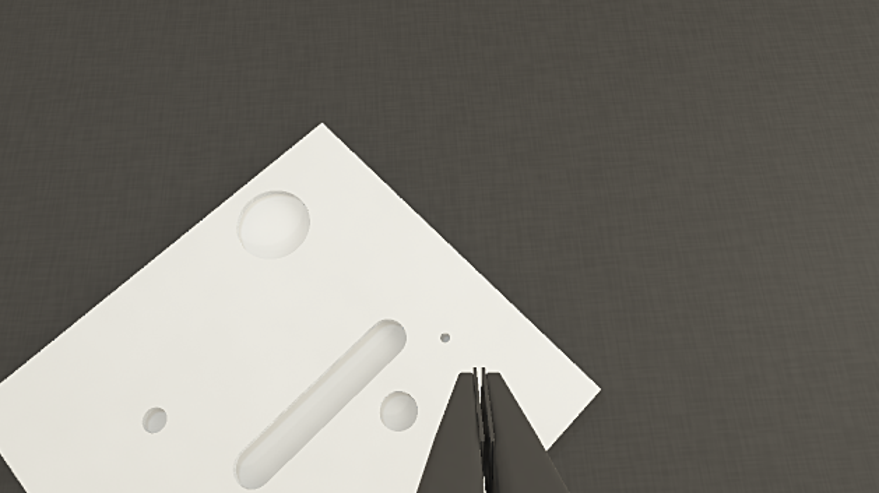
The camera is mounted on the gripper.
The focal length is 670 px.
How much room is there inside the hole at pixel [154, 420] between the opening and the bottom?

0.5 cm

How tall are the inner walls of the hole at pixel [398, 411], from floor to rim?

0.4 cm

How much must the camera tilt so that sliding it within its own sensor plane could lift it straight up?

71 degrees

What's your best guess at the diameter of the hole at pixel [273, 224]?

3.6 cm

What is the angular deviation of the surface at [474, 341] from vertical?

90 degrees

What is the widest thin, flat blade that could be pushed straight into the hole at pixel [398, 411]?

1.7 cm

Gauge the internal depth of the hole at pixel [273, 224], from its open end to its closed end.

0.5 cm

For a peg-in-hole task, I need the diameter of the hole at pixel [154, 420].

1.1 cm

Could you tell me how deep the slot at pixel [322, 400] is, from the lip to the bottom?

0.6 cm

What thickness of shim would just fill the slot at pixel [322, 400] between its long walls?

1.8 cm

